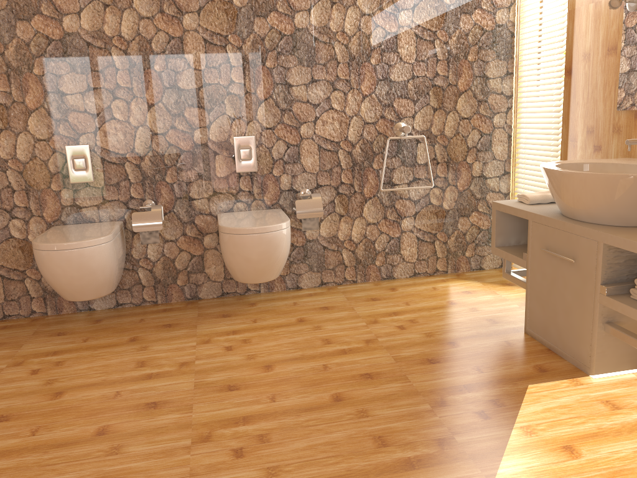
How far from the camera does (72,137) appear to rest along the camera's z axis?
2.91 meters

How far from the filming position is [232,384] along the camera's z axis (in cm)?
219

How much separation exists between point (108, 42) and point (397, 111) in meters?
1.62

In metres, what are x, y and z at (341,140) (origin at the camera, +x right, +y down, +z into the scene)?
(0.14, -0.57, 3.19)

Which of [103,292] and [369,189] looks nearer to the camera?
[103,292]

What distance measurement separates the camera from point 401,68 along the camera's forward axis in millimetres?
3175

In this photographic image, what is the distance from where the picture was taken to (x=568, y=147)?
2915mm

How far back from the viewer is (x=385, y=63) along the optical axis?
3.15m

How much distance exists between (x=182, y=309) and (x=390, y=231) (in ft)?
4.30

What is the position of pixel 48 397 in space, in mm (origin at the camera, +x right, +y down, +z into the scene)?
(-1059, 620, 2162)

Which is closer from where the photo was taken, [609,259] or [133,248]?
[609,259]

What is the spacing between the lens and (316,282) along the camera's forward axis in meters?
3.34

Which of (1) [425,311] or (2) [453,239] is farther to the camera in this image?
(2) [453,239]

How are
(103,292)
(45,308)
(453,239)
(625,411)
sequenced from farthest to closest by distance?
(453,239) → (45,308) → (103,292) → (625,411)

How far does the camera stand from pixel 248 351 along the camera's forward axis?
2.50 meters

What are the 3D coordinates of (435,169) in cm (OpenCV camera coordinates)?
(71, -42, 334)

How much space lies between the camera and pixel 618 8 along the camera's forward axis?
2354 mm

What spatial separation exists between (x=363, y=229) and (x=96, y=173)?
154cm

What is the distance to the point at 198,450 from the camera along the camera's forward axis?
5.80 ft

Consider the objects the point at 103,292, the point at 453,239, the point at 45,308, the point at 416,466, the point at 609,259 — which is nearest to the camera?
the point at 416,466

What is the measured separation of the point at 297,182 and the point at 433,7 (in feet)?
4.11

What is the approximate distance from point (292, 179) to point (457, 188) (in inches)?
40.5

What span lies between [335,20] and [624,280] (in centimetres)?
198
